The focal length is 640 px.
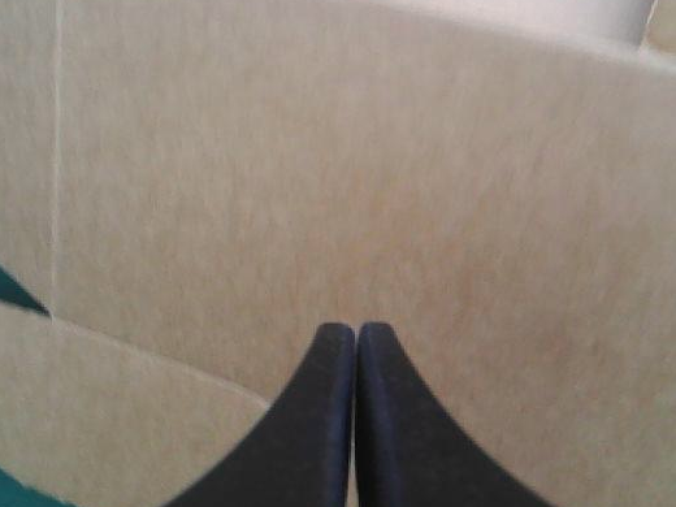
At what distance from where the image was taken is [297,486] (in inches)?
2.81

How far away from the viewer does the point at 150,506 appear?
0.300 meters

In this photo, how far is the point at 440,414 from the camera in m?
0.089

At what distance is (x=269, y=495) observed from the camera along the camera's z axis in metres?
0.069

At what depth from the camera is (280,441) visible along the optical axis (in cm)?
8.1

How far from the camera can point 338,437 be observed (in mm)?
85

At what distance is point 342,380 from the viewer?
9.8cm

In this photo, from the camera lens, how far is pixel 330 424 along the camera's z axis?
3.38 inches

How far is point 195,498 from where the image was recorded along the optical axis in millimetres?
69
